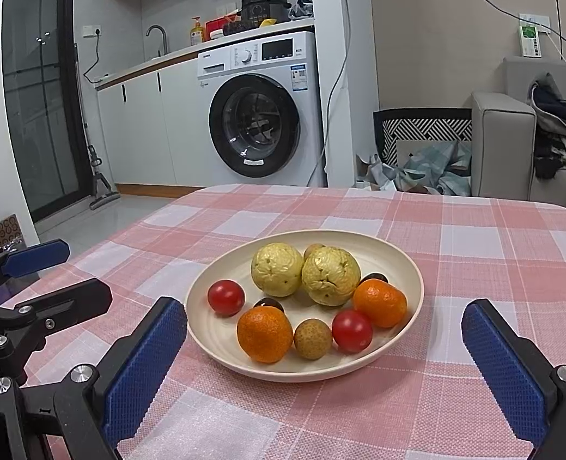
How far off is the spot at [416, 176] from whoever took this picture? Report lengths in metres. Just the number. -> 1.450
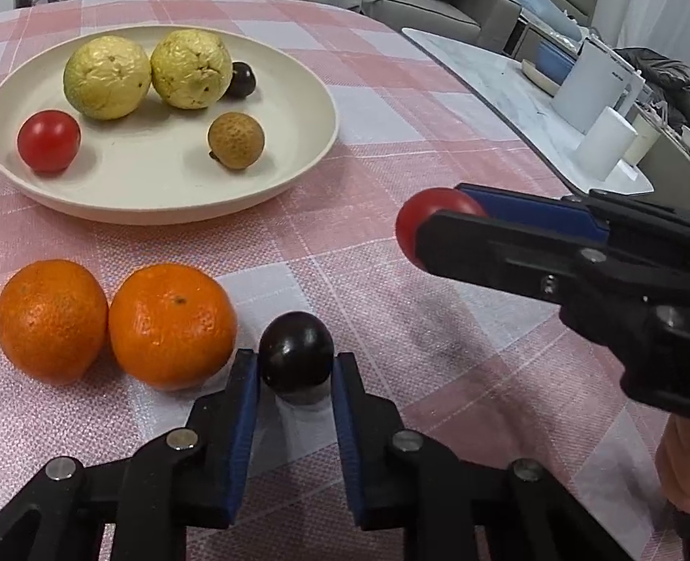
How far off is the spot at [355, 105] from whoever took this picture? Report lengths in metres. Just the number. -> 0.276
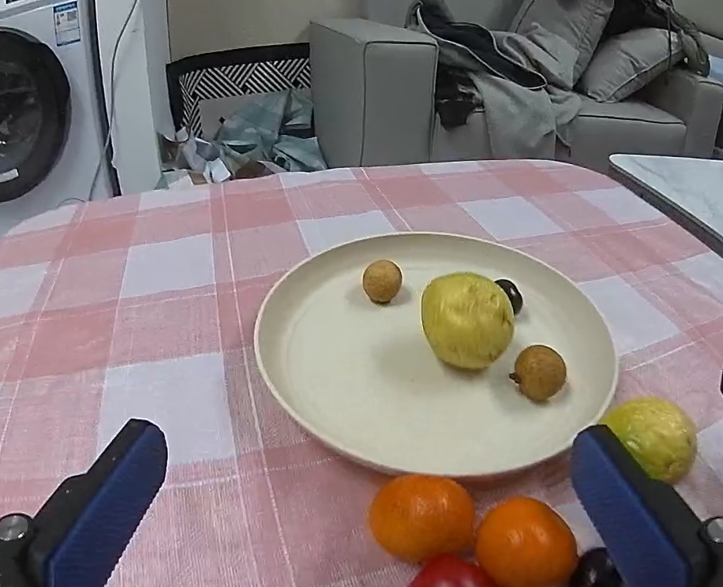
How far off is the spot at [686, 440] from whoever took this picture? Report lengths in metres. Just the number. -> 0.165
